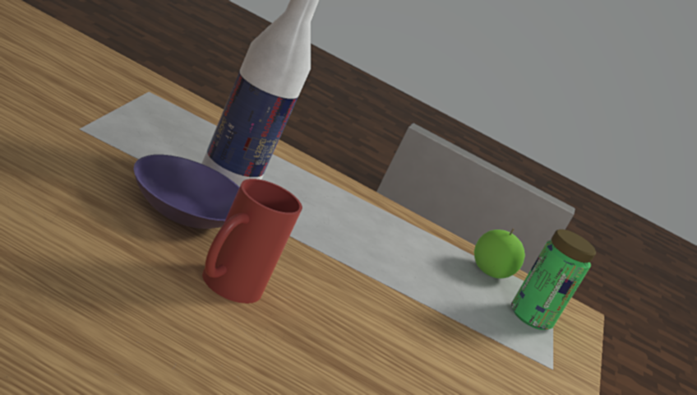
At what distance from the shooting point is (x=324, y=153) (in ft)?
14.142

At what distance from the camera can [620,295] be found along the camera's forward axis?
4340mm

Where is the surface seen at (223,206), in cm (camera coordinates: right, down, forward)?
(-14.8, 1.1, 114.6)

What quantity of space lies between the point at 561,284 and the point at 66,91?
0.685 metres

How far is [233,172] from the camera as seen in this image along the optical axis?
3.837 feet

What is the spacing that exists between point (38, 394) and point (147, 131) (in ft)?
1.886

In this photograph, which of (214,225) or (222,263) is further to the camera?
(214,225)

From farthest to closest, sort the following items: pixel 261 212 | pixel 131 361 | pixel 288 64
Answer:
pixel 288 64
pixel 261 212
pixel 131 361

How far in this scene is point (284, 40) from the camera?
1117 mm

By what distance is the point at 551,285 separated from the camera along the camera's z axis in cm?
121.8

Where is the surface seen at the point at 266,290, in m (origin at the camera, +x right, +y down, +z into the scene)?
(-0.087, 0.100, 1.040)

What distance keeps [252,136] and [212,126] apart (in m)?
0.247

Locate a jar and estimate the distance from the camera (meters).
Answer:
[553,280], 1.216 meters

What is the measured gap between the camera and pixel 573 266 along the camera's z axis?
3.954ft

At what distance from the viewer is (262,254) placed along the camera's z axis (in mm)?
974

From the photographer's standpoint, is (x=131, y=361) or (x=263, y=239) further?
(x=263, y=239)

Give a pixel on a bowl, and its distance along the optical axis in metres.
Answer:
(186,190), 1.154 metres

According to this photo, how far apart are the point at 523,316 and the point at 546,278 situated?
0.060 meters

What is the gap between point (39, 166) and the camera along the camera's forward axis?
1067 millimetres
